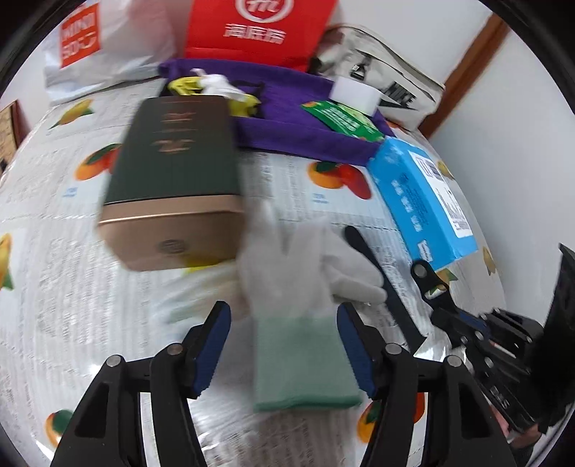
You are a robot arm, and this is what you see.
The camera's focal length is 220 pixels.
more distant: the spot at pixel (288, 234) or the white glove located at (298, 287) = spot at pixel (288, 234)
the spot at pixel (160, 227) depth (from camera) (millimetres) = 92
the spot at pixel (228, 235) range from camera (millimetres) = 116
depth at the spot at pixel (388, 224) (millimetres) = 226
